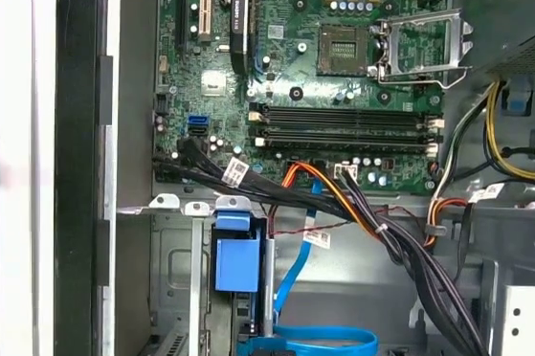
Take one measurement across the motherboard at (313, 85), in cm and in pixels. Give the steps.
Actual span ≈ 24.5 cm
Opposite edges: (157, 78), (443, 91)
Span in the image = √((443 − 157)² + (91 − 78)²) = 286 px
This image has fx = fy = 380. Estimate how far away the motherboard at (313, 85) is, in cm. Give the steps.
Depth = focal length × actual span / span in the image = 380 × 24.5 / 286 = 32.6 cm
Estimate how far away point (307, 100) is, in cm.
32.5
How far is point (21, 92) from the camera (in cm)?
34.7
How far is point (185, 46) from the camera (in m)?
0.321
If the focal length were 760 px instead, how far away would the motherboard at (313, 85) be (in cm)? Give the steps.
Depth = focal length × actual span / span in the image = 760 × 24.5 / 286 = 65.1 cm
